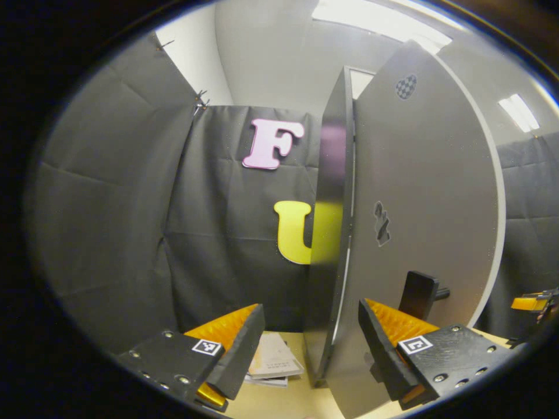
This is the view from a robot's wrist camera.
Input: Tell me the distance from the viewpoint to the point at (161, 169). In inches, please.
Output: around 28.6in
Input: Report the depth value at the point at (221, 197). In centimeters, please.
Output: around 84.4cm
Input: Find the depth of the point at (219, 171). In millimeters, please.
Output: around 862mm
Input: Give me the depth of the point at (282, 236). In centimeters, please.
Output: around 82.4cm
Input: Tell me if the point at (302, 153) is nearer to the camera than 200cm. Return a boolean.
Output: true
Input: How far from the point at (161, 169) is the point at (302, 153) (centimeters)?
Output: around 70.7cm
